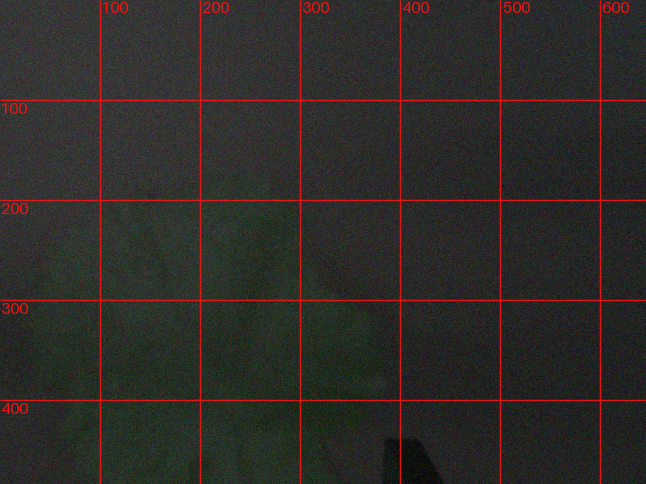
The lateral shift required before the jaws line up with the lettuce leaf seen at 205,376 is 0.5 centimetres to the right.
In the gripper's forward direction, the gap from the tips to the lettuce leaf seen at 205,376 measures 8.8 centimetres.
